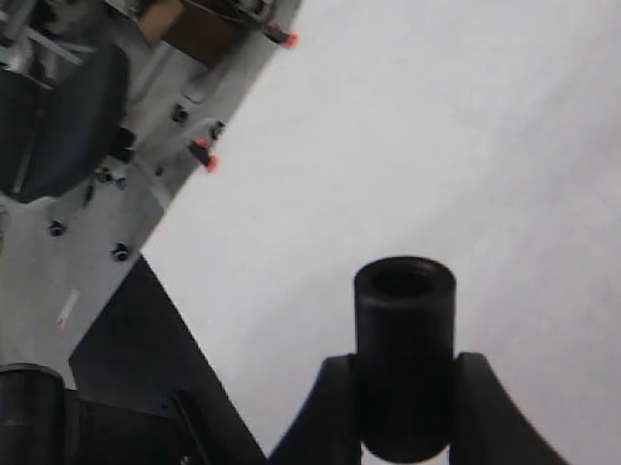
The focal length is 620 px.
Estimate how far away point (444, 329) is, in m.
0.104
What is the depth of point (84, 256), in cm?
254.3
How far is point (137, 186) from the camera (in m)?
2.458
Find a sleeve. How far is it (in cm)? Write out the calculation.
Position in the image: (404, 312)
Opposite edges: (405, 256), (405, 464)
Size in the image = 464 - 256 = 208 px
True size: about 3.6 cm
Distance from the camera = focal length * true size / size in the image = 620 * 3.6 / 208 = 10.7 cm
